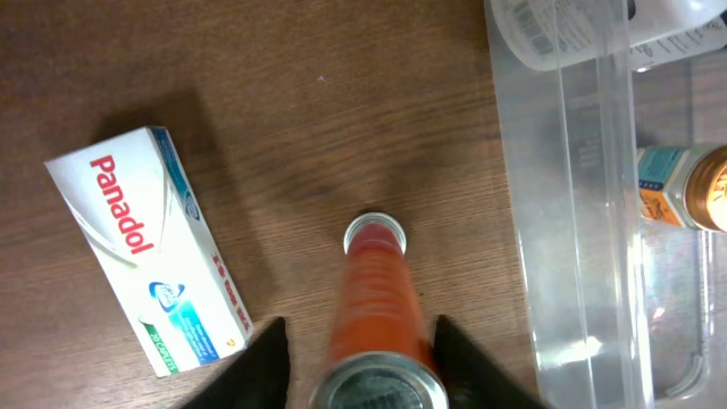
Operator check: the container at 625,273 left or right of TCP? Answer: Right.
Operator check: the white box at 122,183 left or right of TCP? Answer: Left.
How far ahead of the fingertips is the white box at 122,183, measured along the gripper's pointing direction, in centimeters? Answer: 8.8 cm.
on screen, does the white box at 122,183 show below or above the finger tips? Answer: Above.
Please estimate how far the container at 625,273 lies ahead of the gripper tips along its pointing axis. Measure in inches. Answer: 1.0 in.
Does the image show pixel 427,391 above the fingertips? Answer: No.
